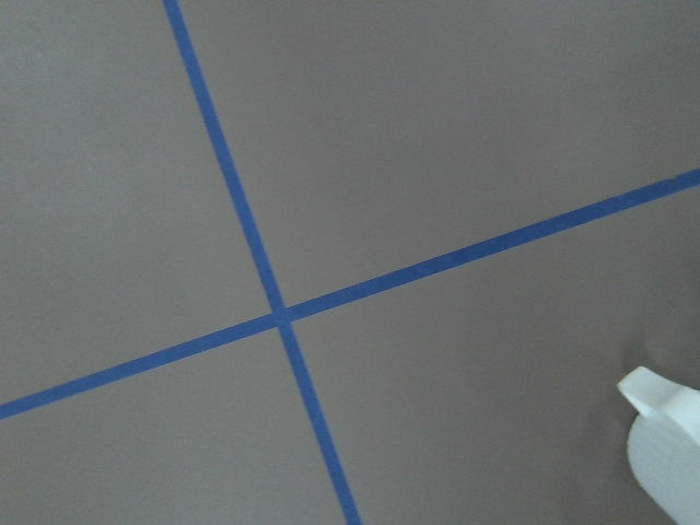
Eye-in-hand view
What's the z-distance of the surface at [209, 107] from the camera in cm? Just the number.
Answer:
34.9
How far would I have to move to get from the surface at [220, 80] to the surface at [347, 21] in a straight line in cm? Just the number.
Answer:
9.5
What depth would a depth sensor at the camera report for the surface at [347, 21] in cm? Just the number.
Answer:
33.9
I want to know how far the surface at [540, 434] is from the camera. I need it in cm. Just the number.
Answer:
32.8
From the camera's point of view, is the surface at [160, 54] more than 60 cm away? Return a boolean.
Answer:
False
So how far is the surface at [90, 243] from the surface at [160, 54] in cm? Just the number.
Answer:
14.1
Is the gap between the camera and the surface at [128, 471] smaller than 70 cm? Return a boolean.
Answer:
True
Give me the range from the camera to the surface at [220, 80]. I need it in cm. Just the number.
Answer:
34.9
